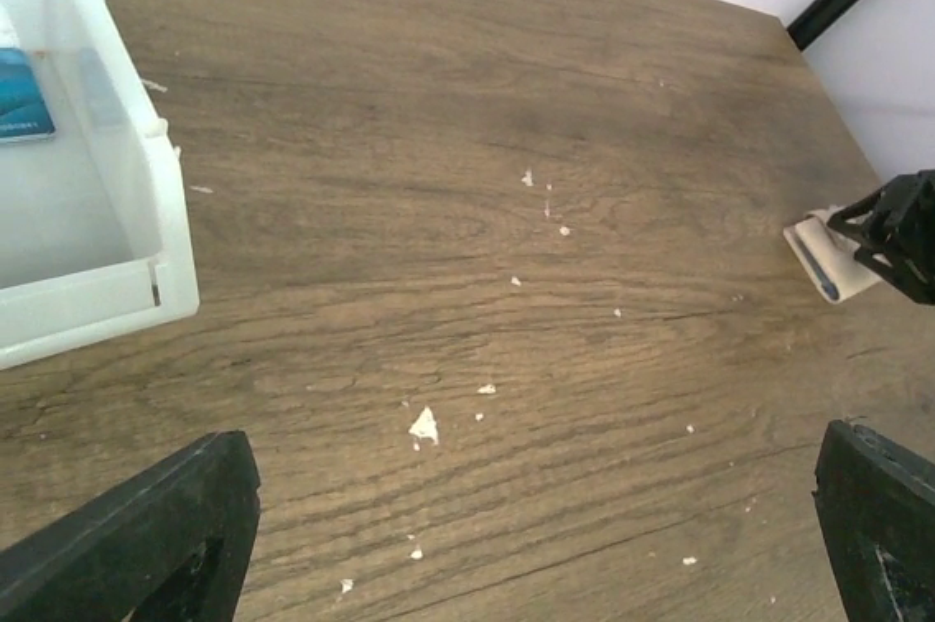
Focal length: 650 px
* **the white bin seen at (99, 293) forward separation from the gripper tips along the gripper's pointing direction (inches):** 5.4
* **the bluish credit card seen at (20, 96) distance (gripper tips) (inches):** 13.1
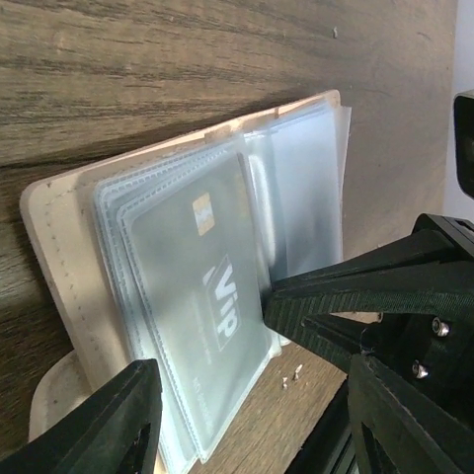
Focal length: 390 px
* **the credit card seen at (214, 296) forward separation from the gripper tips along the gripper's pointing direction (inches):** 1.3
